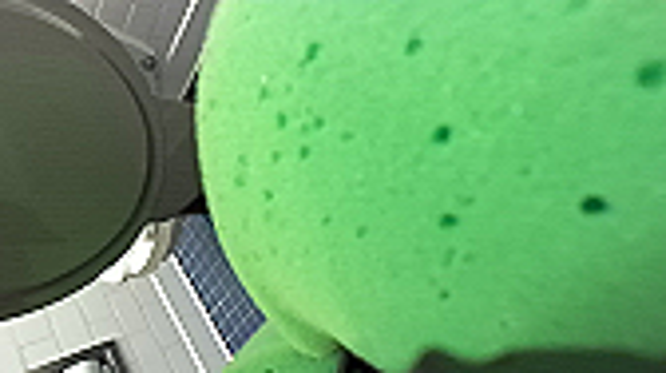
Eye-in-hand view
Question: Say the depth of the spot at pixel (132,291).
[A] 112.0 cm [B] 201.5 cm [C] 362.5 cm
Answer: [A]

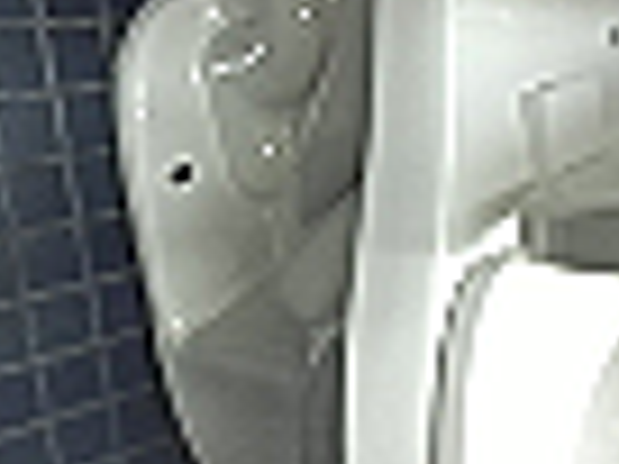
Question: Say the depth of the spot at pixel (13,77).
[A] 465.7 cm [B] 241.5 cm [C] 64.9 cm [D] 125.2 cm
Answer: [C]

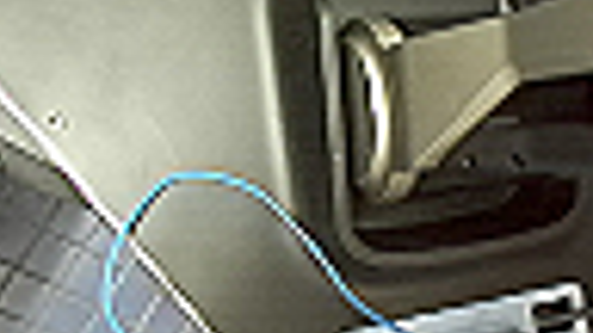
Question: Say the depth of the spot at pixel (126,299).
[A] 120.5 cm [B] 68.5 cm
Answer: [B]

